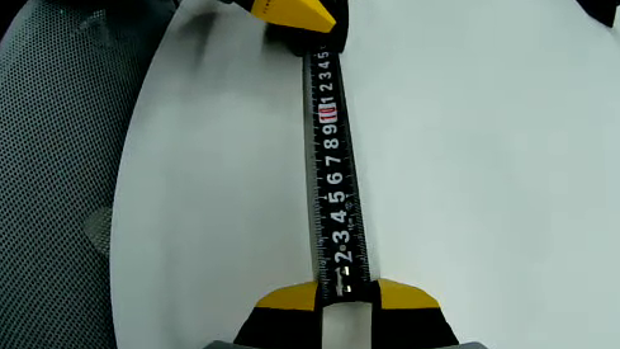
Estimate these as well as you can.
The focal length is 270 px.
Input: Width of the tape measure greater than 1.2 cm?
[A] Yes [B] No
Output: A
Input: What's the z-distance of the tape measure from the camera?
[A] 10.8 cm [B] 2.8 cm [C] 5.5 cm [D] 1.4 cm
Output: A
